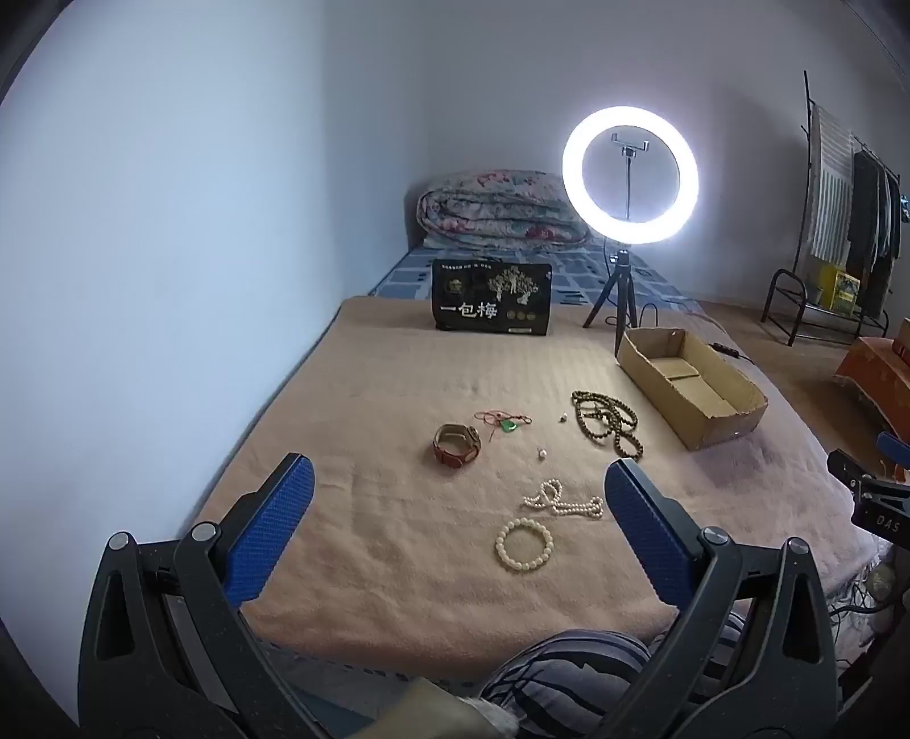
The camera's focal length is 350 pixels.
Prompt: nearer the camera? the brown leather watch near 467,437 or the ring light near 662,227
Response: The brown leather watch.

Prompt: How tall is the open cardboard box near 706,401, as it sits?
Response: About 7.2 cm.

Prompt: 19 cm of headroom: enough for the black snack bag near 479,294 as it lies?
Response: Yes.

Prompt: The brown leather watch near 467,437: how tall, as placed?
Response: About 1.8 cm.

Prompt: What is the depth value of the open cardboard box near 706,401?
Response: About 48.2 cm.

